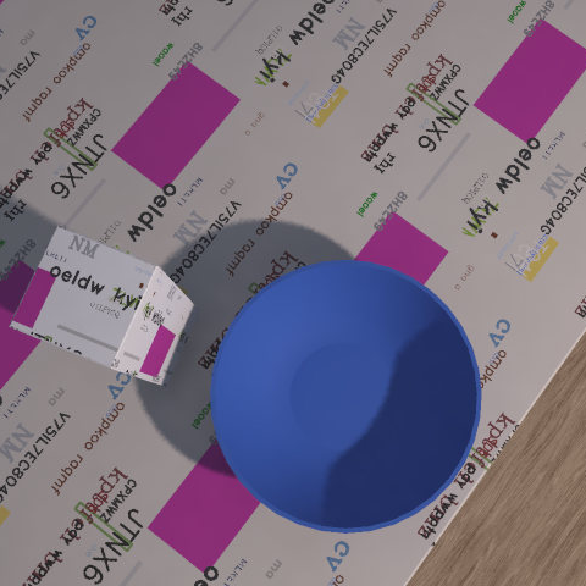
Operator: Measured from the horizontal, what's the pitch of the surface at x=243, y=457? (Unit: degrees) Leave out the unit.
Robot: 61
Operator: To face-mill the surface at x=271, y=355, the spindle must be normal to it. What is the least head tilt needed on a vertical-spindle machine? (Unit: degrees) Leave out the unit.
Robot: 40
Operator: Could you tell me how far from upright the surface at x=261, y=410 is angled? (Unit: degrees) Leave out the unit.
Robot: 49
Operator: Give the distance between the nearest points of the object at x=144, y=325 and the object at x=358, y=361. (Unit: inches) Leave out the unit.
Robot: 1.2
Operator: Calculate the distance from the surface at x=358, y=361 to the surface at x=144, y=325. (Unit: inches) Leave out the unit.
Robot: 7.0
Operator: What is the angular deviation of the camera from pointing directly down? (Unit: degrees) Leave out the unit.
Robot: 10
